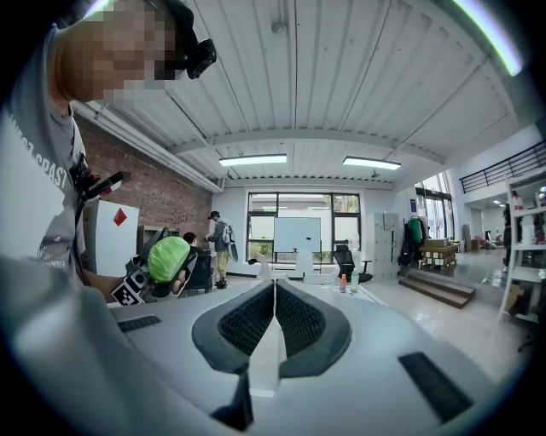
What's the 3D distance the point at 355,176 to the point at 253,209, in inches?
about 124.0 inches
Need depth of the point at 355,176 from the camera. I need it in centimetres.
about 319.4 centimetres
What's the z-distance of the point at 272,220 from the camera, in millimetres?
about 3922 millimetres
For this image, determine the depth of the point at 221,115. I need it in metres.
about 1.458 metres
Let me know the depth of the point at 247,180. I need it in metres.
about 3.707 metres
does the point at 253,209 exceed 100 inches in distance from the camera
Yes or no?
yes
